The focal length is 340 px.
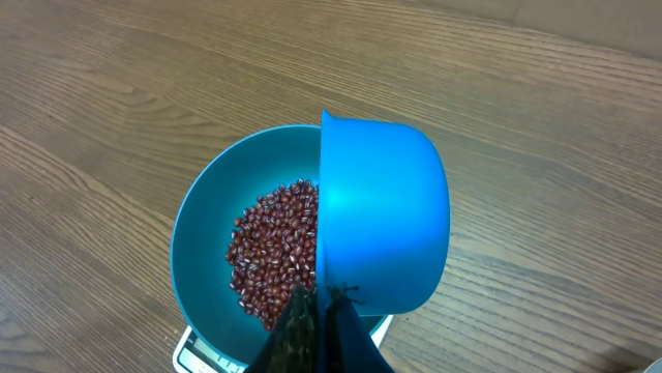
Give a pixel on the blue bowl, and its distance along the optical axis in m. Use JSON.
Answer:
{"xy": [202, 244], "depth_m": 0.264}

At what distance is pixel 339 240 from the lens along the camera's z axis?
0.316 ft

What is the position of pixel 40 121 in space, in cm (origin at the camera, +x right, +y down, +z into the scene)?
(-38.5, -8.4, 44.5)

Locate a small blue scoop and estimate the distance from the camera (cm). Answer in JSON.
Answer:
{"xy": [383, 224], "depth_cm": 9.8}

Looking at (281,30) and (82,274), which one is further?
(281,30)

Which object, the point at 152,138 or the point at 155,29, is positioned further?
the point at 155,29

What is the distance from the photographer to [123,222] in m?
0.37

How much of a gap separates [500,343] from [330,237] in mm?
253

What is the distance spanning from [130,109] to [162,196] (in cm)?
14.1

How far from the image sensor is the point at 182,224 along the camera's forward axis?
24.7 centimetres

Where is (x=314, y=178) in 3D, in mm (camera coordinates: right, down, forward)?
(-12, -5, 300)

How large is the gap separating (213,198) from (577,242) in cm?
31.4

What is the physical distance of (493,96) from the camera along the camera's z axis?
0.35 meters

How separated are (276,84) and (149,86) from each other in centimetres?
17.5

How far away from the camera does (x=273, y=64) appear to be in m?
0.42

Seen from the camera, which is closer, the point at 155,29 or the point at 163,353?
the point at 163,353

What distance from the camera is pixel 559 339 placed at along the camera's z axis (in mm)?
267

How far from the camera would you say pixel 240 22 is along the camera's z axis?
1.488 feet

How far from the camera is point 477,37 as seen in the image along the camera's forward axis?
38.5 cm
